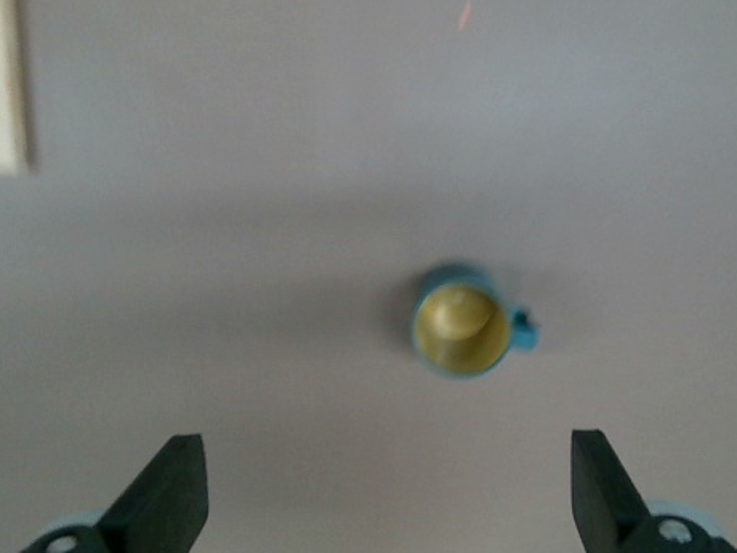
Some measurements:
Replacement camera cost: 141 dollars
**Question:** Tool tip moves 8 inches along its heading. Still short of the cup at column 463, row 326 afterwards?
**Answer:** Yes.

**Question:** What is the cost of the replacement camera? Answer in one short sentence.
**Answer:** The replacement camera costs 141 dollars.

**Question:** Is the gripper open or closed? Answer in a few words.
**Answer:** It is open.

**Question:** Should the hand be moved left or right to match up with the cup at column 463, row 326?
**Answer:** Right.

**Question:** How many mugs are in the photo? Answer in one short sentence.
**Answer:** There is one mug.

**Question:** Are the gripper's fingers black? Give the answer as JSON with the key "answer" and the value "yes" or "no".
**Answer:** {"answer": "yes"}

